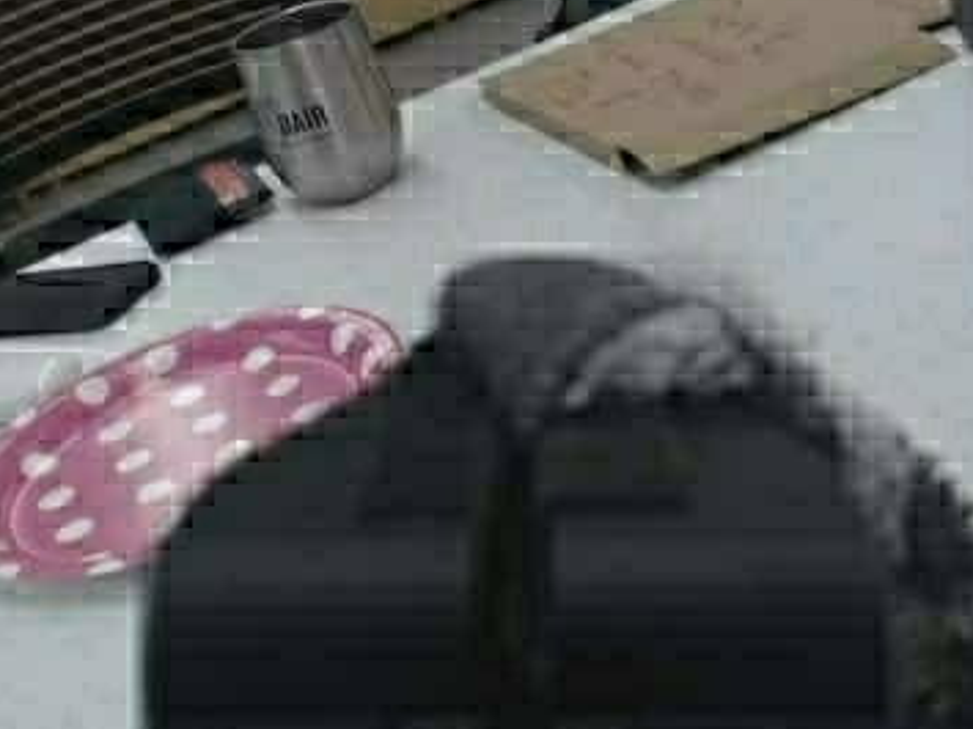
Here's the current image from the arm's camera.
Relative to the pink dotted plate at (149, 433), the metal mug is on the right in the image.
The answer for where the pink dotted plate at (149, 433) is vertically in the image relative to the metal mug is down.
